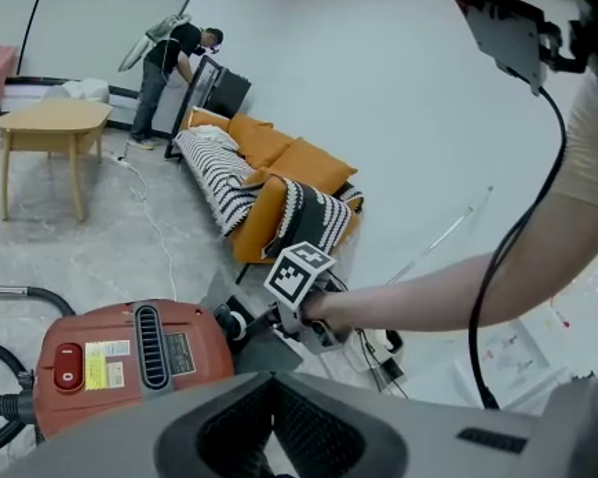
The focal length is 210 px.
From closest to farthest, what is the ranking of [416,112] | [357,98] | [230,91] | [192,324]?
[192,324] < [416,112] < [357,98] < [230,91]

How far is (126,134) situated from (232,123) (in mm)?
1348

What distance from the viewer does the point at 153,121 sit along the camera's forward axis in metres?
2.160

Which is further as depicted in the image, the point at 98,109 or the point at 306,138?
the point at 306,138

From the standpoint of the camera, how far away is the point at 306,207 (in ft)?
2.823

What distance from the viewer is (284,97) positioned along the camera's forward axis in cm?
190.6

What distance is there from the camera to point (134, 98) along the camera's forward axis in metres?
1.939

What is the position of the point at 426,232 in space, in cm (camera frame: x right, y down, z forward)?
(66.9, -5.1, 104.8)

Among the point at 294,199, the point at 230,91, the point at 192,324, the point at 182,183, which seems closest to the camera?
the point at 192,324

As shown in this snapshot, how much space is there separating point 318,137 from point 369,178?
572 mm

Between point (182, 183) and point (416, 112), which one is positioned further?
point (182, 183)

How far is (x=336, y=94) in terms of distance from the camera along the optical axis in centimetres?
150.1

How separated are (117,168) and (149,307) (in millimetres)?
1694

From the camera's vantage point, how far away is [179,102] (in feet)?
7.184

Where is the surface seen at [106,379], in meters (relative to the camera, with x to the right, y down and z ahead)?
(-0.207, 0.148, 0.137)

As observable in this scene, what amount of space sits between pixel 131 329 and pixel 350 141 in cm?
154.5

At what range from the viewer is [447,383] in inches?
24.70

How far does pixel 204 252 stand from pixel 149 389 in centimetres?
98.4

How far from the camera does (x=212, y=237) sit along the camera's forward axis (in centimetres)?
119.4

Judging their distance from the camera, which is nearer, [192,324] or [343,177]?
[192,324]

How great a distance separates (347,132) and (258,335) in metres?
1.470

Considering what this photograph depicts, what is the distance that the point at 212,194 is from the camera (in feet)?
3.373

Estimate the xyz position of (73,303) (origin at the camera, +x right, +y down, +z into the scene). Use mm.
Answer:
(-753, 190, 440)
